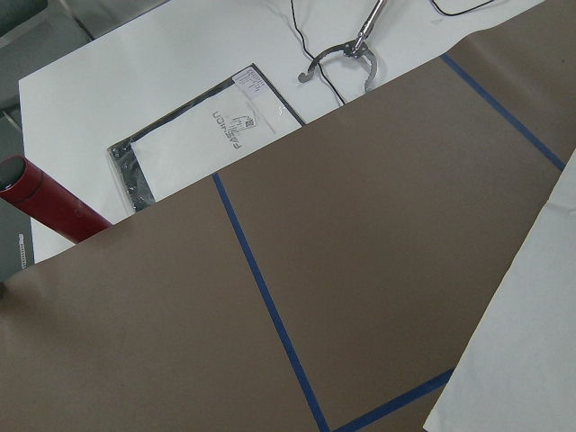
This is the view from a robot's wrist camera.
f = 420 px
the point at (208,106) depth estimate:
87.2 centimeters.
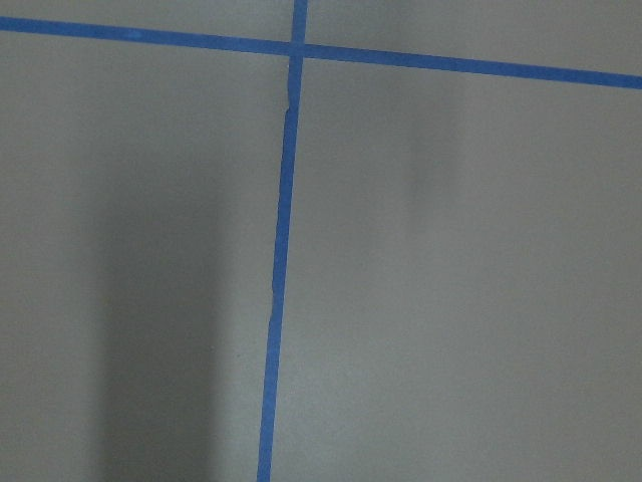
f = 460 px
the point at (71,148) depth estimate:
33.9 centimeters.
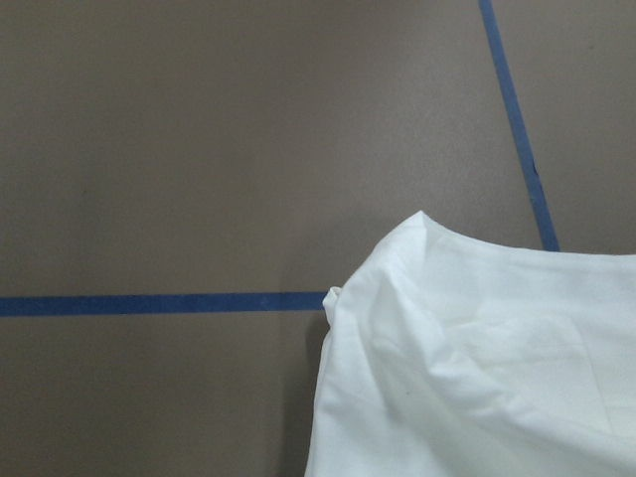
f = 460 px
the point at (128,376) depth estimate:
22.1 centimeters.
